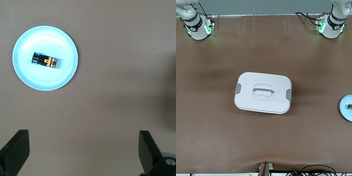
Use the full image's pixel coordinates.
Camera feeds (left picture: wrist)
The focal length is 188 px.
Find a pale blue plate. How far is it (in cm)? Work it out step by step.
Location: (26, 75)
Opposite edges: (12, 55), (77, 60)
Size in the image = √((77 − 12)² + (60 − 55)²) = 65 px
Physical size ≈ 18.7 cm
Depth = focal length × physical size ÷ size in the image = 188 × 18.7 ÷ 65 = 54.1 cm
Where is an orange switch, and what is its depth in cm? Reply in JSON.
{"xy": [46, 60], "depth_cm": 51.9}
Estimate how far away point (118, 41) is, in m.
0.557
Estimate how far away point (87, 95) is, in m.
0.566
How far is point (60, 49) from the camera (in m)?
0.544
